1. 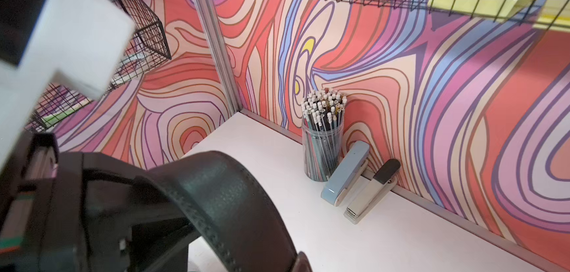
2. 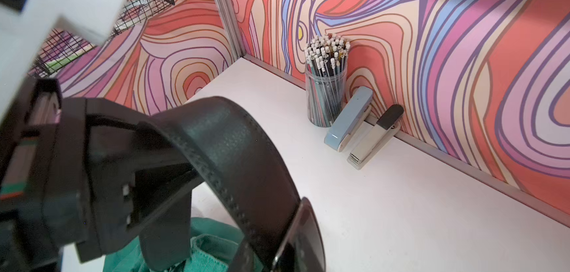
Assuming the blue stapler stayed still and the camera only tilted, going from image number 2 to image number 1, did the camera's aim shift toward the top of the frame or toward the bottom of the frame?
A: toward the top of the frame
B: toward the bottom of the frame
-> A
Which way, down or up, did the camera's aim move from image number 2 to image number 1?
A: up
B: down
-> A
